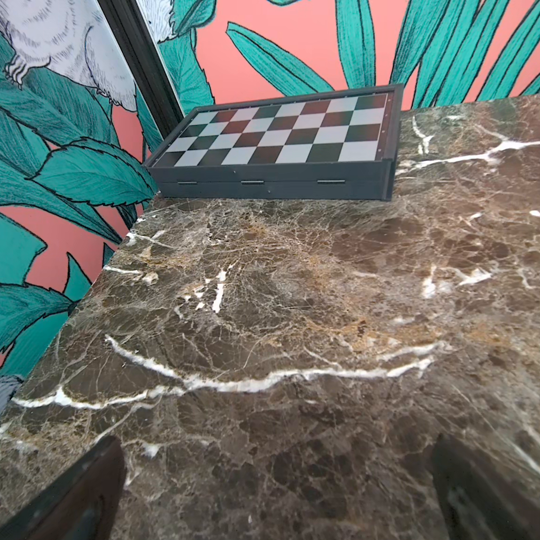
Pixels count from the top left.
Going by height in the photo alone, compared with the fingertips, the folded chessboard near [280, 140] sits higher.
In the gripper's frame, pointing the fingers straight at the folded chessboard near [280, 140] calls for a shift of 6 mm right and 57 mm up.
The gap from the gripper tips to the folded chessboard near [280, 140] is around 263 mm.
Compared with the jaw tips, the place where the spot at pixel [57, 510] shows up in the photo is lower.
